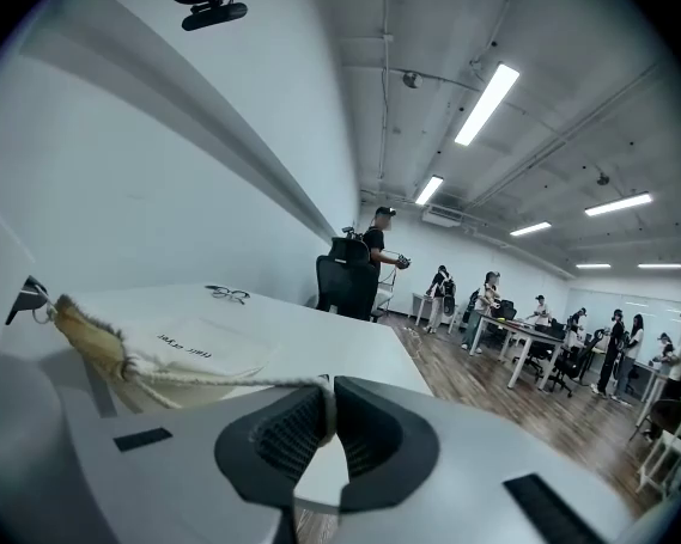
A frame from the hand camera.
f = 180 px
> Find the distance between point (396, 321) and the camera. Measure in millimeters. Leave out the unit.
4495
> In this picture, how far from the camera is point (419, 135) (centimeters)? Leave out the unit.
247.9
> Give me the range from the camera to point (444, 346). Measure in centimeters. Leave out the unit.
317.4
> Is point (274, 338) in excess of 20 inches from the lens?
No
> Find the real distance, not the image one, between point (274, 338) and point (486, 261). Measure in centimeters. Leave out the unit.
623.6
